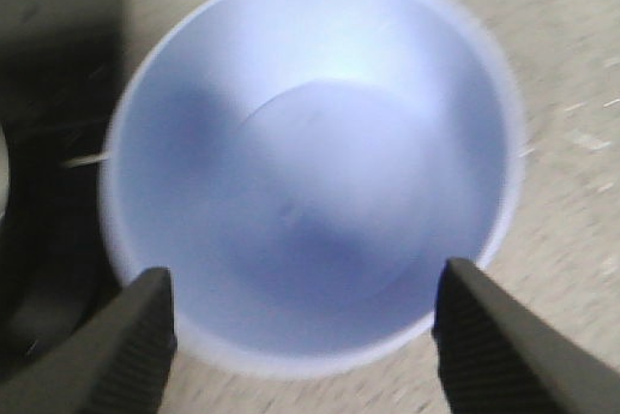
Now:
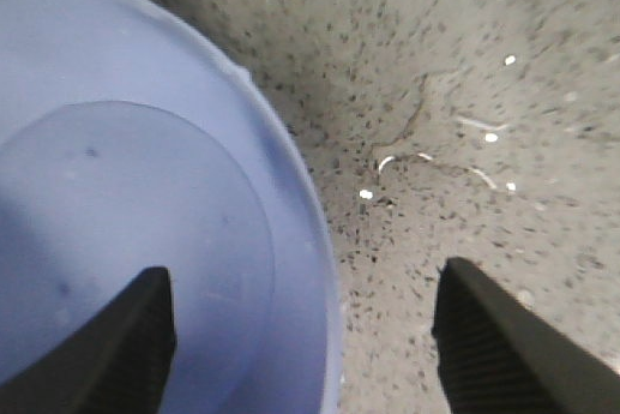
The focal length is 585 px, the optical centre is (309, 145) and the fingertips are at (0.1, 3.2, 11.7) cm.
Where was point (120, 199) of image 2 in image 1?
[332, 149]
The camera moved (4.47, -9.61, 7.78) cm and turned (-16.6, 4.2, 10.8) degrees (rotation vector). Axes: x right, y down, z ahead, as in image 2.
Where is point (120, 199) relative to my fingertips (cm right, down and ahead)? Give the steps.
Same point in image 1: (332, 149)
Lens distortion: small
With the camera's turn undone = (332, 149) rotated by (16.6, -4.2, -10.8) degrees = (273, -25)
Disparity in y = -25 − 199 = -224 px
Pixels from centre = -25 − 145 = -170 px
Depth = (focal length × move down − pixels from centre × move ahead) ÷ disparity = (585 × (-9.61) − (-170) × 7.78) ÷ (-224) = (-5621.85 − (-1322.6)) ÷ (-224) = -4299.25 ÷ (-224) = 19.2 cm
Right of the camera = (x − centre x) × depth ÷ focal length = (120 − 309) × 19.2 ÷ 585 = -6.2 cm
Down from the camera = (y − centre y) × depth ÷ focal length = (199 − 145) × 19.2 ÷ 585 = 1.8 cm
Offset = (right, down, depth) − fingertips = (-6.2, 1.8, 19.2) − (0.1, 3.2, 11.7) = (-6.3, -1.4, 7.5) cm
Between the fingers? no
